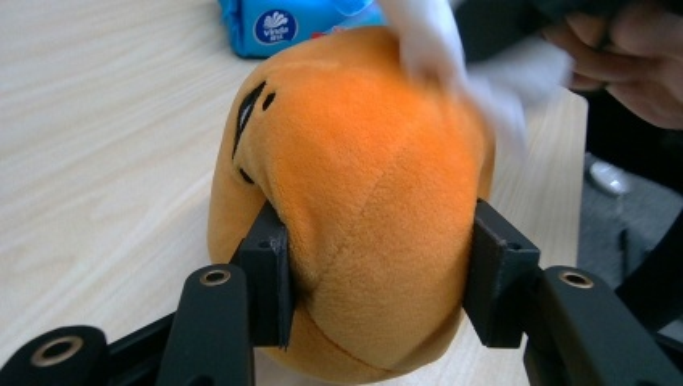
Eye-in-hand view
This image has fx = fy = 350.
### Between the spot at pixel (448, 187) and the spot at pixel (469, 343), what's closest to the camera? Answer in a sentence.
The spot at pixel (448, 187) is nearer.

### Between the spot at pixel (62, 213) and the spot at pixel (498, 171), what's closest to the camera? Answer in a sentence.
The spot at pixel (62, 213) is nearer.

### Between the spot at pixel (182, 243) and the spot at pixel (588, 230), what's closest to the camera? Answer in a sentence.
The spot at pixel (182, 243) is nearer.

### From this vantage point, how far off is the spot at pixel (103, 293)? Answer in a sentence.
That's 158 millimeters.

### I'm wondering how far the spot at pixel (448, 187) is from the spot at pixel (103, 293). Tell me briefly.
Estimated: 162 millimeters.

